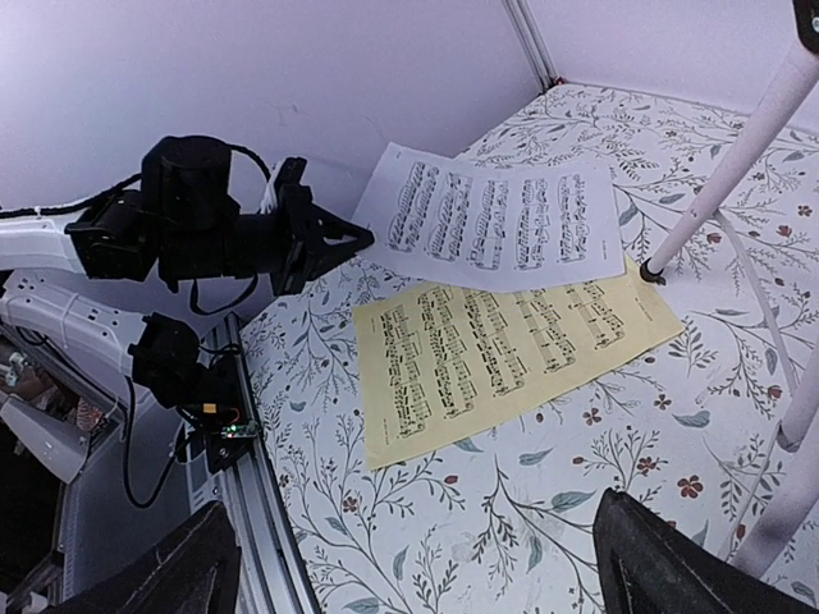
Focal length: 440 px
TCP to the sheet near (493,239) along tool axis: 40.4 centimeters
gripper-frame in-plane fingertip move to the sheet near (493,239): 9.3 centimeters right, then 5.2 centimeters down
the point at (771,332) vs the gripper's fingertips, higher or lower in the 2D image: higher
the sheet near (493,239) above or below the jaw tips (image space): above
